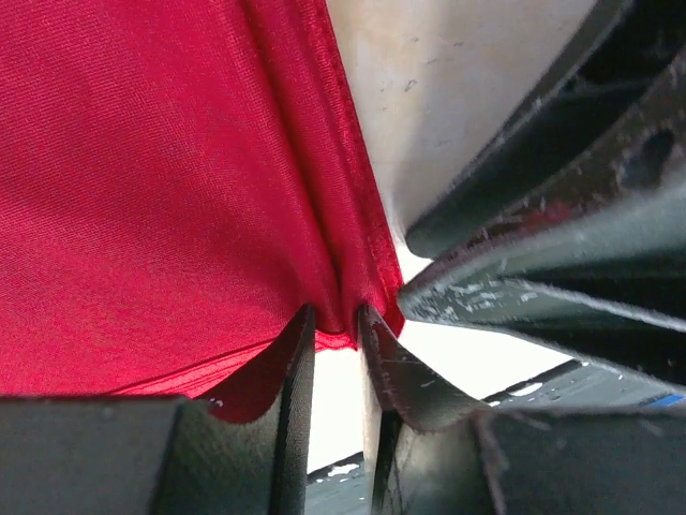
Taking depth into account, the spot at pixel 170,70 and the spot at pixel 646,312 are 10.9 centimetres apart.
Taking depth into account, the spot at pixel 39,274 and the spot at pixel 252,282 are 5.6 centimetres apart.
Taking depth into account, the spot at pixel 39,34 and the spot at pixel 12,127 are 2.1 centimetres apart.
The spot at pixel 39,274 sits 12.1 centimetres from the camera.
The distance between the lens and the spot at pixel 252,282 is 13.7 centimetres.
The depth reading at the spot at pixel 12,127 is 9.9 centimetres.
